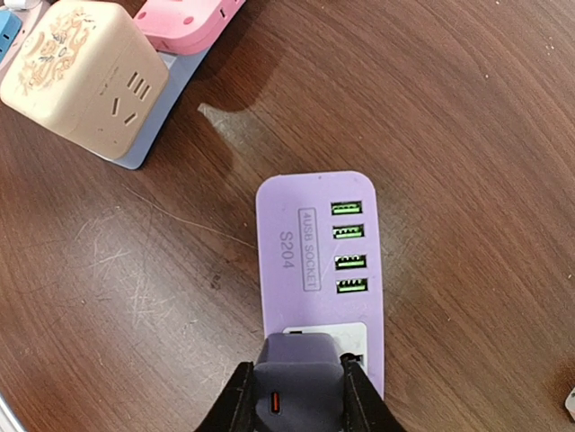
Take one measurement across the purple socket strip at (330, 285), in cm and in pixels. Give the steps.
Actual span ≈ 4.8 cm
Endpoints: (262, 290), (382, 282)
Span in pixels = √((382 − 262)² + (290 − 282)²) = 120 px
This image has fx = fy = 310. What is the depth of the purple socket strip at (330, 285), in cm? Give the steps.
Distance from the camera = focal length × actual span / span in pixels = 310 × 4.8 / 120 = 12.4 cm
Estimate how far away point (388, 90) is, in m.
0.165
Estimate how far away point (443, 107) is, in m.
0.163
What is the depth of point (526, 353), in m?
0.142
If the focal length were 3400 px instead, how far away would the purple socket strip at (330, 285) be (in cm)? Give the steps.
Distance from the camera = focal length × actual span / span in pixels = 3400 × 4.8 / 120 = 136.0 cm
